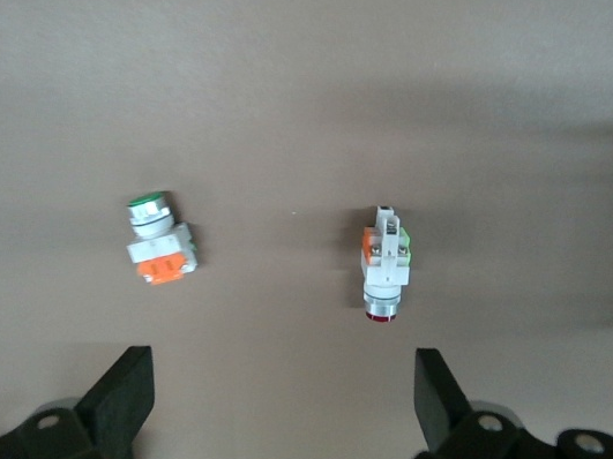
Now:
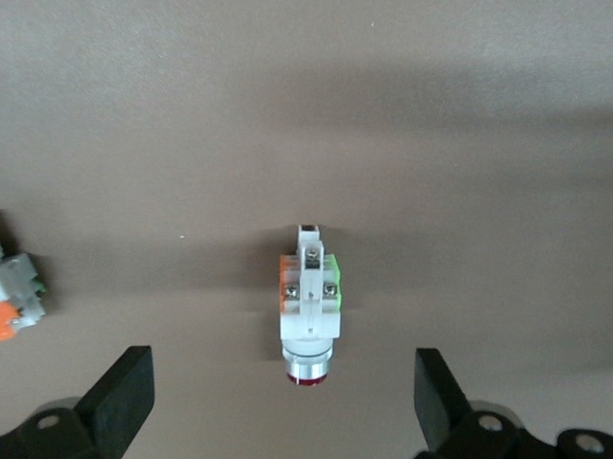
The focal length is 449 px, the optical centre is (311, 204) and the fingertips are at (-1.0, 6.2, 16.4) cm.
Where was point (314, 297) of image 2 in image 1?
[391, 255]
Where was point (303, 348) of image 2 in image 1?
[380, 293]
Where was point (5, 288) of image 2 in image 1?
[180, 243]
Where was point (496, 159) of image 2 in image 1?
[523, 160]
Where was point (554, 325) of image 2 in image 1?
[569, 289]
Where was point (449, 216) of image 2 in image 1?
[488, 201]
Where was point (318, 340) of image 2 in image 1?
[392, 287]
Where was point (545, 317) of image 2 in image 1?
[561, 283]
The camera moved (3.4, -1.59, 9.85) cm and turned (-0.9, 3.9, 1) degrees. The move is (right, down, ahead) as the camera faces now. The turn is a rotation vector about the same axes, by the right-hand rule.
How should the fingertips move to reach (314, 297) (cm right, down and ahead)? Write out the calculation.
Same point in image 1: (391, 255)
Lens distortion: small
Corrected for the turn = (391, 255) rotated by (0.9, -3.9, -1) degrees = (360, 246)
Disparity in y = 246 − 297 = -51 px
Pixels from centre = 246 − 204 = 42 px
Depth = (focal length × move down − pixels from centre × move ahead) / disparity = (449 × (-1.59) − 42 × 9.85) / (-51) = (-713.91 − 413.7) / (-51) = -1127.61 / (-51) = 22.1 cm
Right of the camera = (x − centre x) × depth / focal length = (314 − 311) × 22.1 / 449 = 0.1 cm
Down from the camera = (y − centre y) × depth / focal length = (297 − 204) × 22.1 / 449 = 4.6 cm
From the fingertips = (right, down, depth) − fingertips = (0.1, 4.6, 22.1) − (-1.0, 6.2, 16.4) = (1.1, -1.6, 5.7) cm
Between the fingers? no
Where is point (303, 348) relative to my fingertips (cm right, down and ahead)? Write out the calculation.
Same point in image 1: (380, 293)
Lens distortion: small
Corrected for the turn = (380, 293) rotated by (0.9, -3.9, -1) degrees = (350, 284)
Disparity in y = 284 − 348 = -64 px
Pixels from centre = 284 − 204 = 80 px
Depth = (focal length × move down − pixels from centre × move ahead) / disparity = (449 × (-1.59) − 80 × 9.85) / (-64) = (-713.91 − 788) / (-64) = -1501.91 / (-64) = 23.5 cm
Right of the camera = (x − centre x) × depth / focal length = (303 − 311) × 23.5 / 449 = -0.4 cm
Down from the camera = (y − centre y) × depth / focal length = (348 − 204) × 23.5 / 449 = 7.5 cm
From the fingertips = (right, down, depth) − fingertips = (-0.4, 7.5, 23.5) − (-1.0, 6.2, 16.4) = (0.6, 1.3, 7.1) cm
Between the fingers? no
